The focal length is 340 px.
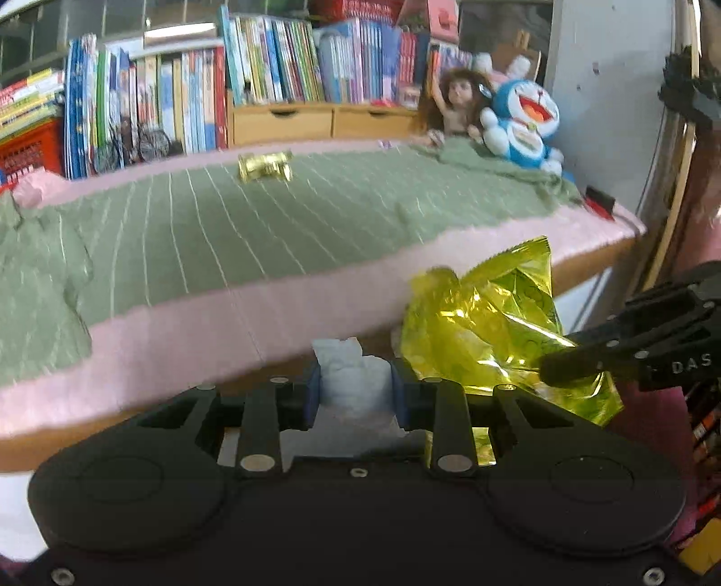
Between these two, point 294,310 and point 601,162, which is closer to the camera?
point 294,310

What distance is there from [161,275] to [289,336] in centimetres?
12.1

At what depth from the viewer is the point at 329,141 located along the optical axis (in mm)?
691

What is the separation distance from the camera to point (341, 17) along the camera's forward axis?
624 millimetres

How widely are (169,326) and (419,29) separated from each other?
3.076 ft

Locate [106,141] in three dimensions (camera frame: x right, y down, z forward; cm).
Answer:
(-49.1, -27.9, 47.4)

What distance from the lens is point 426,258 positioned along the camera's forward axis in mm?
287

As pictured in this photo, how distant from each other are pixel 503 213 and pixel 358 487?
42.2cm

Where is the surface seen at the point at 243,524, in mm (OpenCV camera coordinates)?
(-19, 39, 43)

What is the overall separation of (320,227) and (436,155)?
42.9cm

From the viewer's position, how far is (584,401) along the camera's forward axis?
153 mm

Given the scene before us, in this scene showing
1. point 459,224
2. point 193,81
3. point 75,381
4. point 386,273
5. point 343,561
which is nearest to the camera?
point 343,561

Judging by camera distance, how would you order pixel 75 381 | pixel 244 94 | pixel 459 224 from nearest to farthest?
1. pixel 75 381
2. pixel 459 224
3. pixel 244 94

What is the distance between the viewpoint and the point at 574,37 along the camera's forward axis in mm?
513

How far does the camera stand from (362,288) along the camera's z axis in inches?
9.57

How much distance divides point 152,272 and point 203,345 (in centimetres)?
9.9

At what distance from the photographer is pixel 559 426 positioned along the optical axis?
69 mm

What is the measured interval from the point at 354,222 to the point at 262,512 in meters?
0.304

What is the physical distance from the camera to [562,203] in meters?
0.491

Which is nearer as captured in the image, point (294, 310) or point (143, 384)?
point (143, 384)

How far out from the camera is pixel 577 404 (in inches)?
6.03

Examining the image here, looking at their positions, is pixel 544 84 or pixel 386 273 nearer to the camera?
pixel 386 273

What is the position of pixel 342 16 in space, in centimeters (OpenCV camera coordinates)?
(-4.0, -64.8, 62.2)
